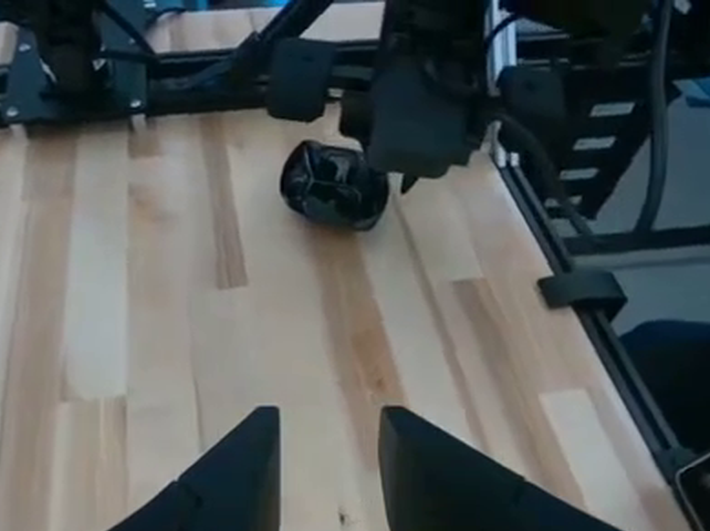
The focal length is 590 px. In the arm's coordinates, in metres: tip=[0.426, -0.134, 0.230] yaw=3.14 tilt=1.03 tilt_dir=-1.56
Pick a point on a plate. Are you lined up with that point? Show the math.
Plate: at (331, 183)
Spot straight below the gripper: below the image
Error right in the image ≈ 0.024 m
Error up in the image ≈ 0.312 m
Image right, in the arm's axes = (cos(yaw), sin(yaw)) = (cos(3.14), sin(3.14)) = (-1.000, 0.002)
Image up, in the arm's axes = (-sin(yaw), cos(yaw)) = (-0.002, -1.000)
Move = error right × image right + error up × image up = 0.024 × (-1.000, 0.002) + 0.312 × (-0.002, -1.000) = (-0.025, -0.312) m
Target = tip + move = (0.426, -0.134) + (-0.025, -0.312) = (0.401, -0.446) m
Length of the move = √((-0.025)² + (-0.312)²) = 0.313 m
Lined up (within 0.02 m)? 0.313 ≥ 0.02, so no
